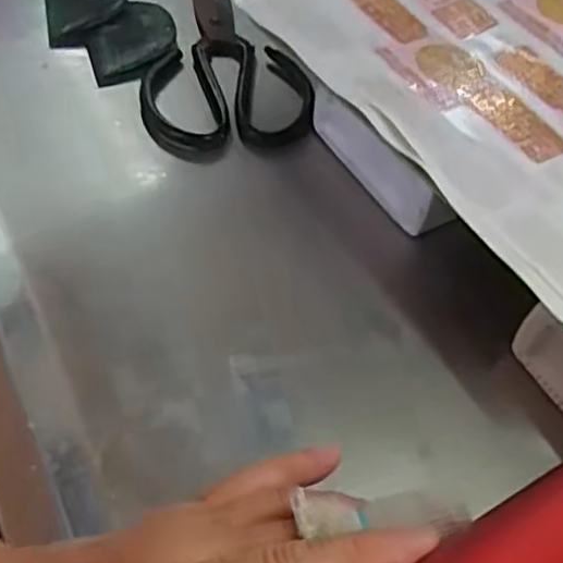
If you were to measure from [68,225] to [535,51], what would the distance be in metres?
0.300

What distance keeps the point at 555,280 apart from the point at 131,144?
0.254 meters

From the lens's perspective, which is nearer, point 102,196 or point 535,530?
point 535,530

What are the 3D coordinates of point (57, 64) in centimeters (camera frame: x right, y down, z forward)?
(-14.3, -13.9, 49.5)

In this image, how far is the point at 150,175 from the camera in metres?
0.454

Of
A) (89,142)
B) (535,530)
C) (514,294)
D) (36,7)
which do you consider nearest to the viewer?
(535,530)

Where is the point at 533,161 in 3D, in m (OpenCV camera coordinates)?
(0.133, -0.063, 0.404)

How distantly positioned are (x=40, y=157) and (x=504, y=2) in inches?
11.96

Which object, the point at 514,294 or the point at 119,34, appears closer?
the point at 514,294

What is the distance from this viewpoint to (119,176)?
0.455m

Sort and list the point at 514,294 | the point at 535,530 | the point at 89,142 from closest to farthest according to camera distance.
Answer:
1. the point at 535,530
2. the point at 514,294
3. the point at 89,142

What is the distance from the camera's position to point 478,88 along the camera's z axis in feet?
1.439

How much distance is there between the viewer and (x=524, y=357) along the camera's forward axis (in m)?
0.386

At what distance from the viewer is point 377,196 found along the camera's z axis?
1.464ft

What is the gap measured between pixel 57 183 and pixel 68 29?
11.4cm

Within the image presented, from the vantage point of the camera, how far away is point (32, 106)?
0.483m

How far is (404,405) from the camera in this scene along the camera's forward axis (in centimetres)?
39.3

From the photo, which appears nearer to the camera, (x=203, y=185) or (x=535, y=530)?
(x=535, y=530)

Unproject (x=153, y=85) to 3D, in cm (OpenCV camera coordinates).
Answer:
(-7.9, -12.1, 47.7)

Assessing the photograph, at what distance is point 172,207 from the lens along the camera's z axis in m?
0.463

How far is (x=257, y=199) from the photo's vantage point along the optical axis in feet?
1.519

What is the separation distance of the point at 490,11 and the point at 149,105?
222mm

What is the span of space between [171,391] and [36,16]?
28.8 cm
